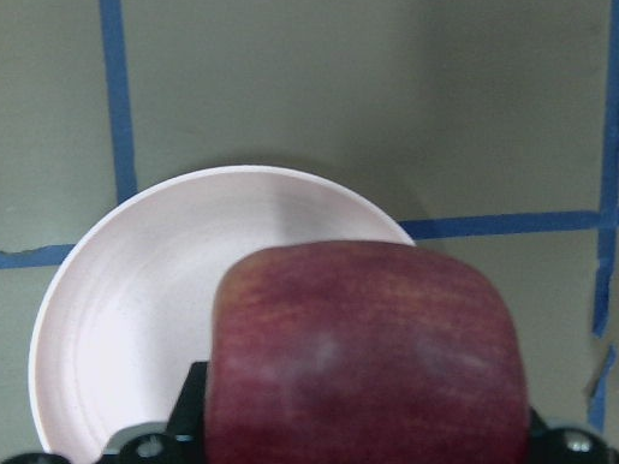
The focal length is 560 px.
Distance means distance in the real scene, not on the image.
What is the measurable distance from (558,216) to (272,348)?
22.3 centimetres

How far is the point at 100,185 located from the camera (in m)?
0.27

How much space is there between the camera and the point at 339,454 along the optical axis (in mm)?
106

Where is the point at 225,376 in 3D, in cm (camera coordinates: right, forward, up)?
(-1.7, 11.4, -3.0)

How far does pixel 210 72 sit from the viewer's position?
0.26 metres

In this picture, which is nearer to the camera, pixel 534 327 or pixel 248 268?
pixel 248 268

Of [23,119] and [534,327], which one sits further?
[534,327]

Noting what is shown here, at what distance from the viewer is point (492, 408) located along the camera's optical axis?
111 millimetres

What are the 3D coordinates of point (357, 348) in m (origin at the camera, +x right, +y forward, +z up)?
(0.009, 0.109, -0.023)

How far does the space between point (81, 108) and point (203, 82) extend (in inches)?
2.30

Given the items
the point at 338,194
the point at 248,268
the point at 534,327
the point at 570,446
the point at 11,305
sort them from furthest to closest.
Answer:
the point at 534,327
the point at 11,305
the point at 338,194
the point at 248,268
the point at 570,446

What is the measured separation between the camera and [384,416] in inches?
4.21

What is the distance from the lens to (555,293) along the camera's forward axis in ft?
0.96

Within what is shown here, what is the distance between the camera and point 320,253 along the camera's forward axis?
0.13 m

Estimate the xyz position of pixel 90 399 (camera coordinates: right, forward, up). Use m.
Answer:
(-0.107, 0.270, -0.082)

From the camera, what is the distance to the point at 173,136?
0.27 meters

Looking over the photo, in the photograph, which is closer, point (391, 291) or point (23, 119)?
point (391, 291)

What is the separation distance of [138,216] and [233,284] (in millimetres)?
137

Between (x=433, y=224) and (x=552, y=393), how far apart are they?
11.5 cm

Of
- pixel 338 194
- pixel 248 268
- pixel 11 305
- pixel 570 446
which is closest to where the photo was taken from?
pixel 570 446

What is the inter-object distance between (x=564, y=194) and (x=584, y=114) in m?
0.04

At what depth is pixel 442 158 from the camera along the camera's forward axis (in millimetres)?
278
